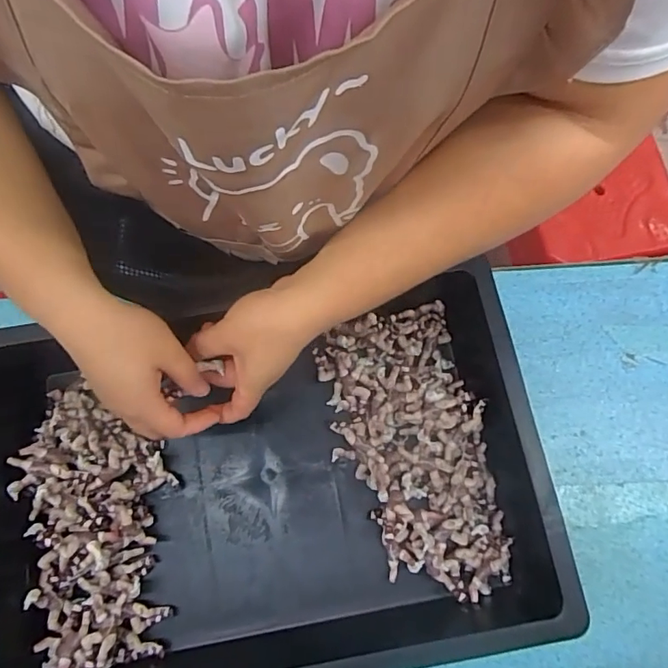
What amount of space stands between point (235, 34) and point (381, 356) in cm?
34.7

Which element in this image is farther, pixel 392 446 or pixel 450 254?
pixel 392 446

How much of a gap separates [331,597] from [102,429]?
26.1 centimetres

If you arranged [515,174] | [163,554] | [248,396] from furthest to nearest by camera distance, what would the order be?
[163,554] > [248,396] > [515,174]

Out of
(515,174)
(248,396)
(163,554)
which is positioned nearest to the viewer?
(515,174)

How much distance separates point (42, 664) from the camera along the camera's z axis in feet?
1.222

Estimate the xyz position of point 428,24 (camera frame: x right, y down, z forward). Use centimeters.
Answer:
(3.4, -11.4, 19.2)

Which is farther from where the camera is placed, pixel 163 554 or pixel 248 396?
pixel 163 554

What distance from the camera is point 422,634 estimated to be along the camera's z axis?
1.378 feet

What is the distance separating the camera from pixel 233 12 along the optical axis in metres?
0.169

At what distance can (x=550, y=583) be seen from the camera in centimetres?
37.6

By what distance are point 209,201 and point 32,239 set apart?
10.8cm

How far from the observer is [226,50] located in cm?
18.1

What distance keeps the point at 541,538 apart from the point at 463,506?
70 mm

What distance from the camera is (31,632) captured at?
1.236 feet

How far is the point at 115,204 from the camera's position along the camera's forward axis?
36.6 centimetres

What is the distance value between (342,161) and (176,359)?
0.179 metres

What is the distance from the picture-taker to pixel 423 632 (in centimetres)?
42.0

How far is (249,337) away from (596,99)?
24.4cm

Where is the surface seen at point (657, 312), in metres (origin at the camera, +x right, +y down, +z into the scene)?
(0.339, -0.020, 0.539)

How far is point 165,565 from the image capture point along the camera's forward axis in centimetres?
43.2

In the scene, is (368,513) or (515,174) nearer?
(515,174)

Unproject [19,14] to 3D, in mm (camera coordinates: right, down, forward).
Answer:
(-121, -122, 190)
